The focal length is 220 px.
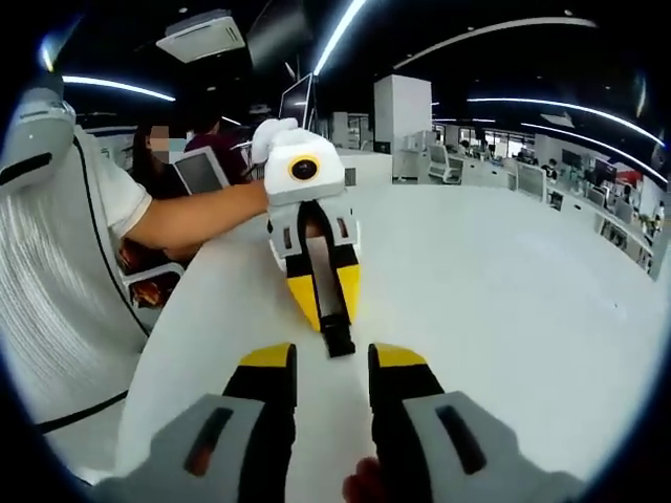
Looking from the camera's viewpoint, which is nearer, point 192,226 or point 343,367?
point 343,367

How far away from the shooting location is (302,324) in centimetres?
18.5

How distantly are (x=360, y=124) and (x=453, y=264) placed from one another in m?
5.554

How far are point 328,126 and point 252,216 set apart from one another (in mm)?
5389

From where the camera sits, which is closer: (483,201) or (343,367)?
(343,367)

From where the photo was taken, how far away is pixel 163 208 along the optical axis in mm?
280

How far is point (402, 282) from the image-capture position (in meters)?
0.234

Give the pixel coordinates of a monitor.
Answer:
(199,168)

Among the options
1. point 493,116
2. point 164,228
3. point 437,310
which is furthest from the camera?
point 493,116

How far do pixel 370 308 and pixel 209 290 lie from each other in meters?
0.180

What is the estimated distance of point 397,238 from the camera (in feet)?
1.089

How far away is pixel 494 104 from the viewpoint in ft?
10.326

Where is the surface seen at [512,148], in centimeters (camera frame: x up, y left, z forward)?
(216.1, -377.8, 318.9)

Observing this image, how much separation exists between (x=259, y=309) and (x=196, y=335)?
69 mm

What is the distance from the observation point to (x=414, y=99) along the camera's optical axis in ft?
11.832

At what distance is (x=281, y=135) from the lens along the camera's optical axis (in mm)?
184

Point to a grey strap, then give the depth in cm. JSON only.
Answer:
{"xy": [323, 275], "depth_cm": 25.1}

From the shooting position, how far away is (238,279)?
0.807 feet

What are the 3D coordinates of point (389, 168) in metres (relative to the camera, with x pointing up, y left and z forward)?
(0.799, -0.540, 2.018)
